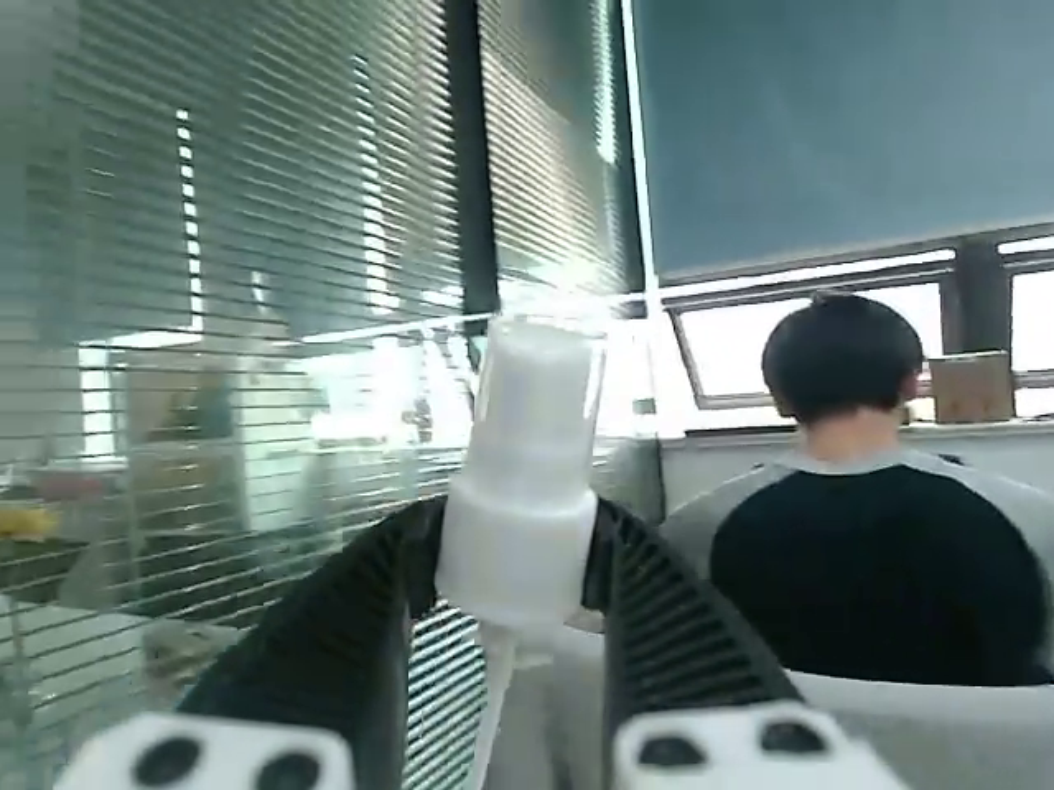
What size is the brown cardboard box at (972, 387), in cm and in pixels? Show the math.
Actual size ≈ 15.2 cm
Edges: (970, 355), (975, 422)
Size in the image = sqrt((975 - 970)^2 + (422 - 355)^2) = 67 px
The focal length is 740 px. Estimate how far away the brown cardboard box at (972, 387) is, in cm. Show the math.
Distance = focal length * actual size / size in the image = 740 * 15.2 / 67 = 167.9 cm
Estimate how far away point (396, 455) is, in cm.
99.2
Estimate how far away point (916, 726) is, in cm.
46.4
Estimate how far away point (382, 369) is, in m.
0.983
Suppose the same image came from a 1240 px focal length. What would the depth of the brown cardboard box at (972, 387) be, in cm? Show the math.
Distance = focal length * actual size / size in the image = 1240 * 15.2 / 67 = 281.3 cm
